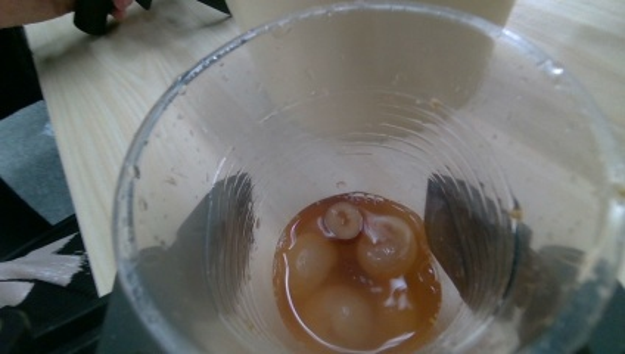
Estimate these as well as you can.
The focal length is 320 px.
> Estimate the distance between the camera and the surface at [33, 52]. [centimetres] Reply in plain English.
28.1 cm.
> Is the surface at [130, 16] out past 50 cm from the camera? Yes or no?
No
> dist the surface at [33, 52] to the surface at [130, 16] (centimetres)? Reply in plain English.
Estimated: 8.9 cm.
